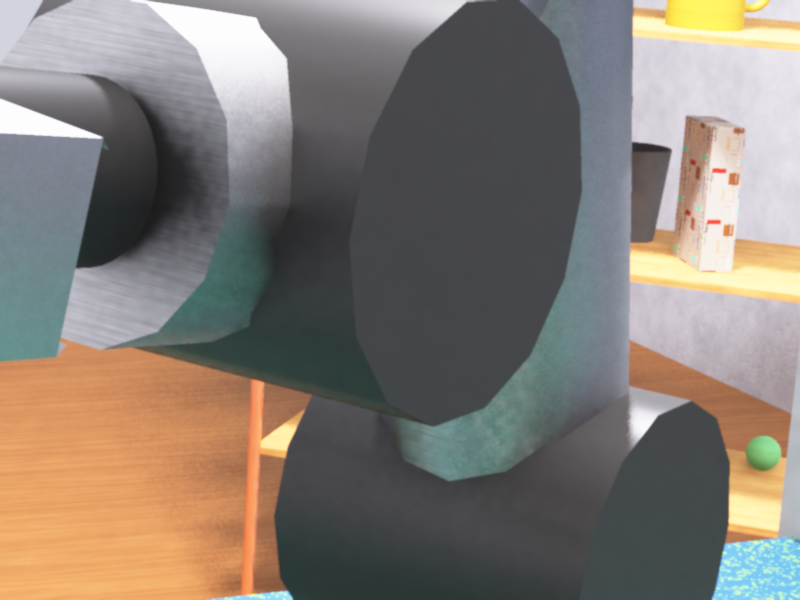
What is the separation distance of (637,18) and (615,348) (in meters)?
1.700

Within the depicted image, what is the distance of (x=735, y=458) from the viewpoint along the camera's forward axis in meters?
2.441

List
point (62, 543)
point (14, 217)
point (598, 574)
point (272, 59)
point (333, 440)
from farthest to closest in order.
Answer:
point (62, 543)
point (333, 440)
point (598, 574)
point (272, 59)
point (14, 217)

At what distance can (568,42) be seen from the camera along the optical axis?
1.769 ft

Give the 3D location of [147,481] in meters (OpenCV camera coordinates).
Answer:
(-0.396, 0.284, 3.060)

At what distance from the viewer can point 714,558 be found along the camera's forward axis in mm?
640

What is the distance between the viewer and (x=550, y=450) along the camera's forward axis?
1.903 feet

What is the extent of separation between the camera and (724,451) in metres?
0.631

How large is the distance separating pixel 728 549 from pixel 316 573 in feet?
1.196

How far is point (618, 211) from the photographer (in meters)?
0.574

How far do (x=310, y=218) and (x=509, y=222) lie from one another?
0.222ft

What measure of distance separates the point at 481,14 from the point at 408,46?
27mm

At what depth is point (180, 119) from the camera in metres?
0.418

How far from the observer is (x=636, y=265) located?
2.224 m

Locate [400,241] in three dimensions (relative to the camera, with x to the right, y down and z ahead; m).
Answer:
(0.000, -0.013, 0.436)

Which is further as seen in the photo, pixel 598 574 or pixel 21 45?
pixel 598 574

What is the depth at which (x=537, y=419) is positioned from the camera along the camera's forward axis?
1.898ft

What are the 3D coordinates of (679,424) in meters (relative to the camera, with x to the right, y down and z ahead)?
(0.085, 0.038, 0.597)

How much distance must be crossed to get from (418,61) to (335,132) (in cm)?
2.5

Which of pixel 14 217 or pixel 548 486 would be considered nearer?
pixel 14 217

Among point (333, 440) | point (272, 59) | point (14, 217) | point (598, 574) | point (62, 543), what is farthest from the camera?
point (62, 543)

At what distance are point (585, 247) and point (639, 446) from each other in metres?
0.062
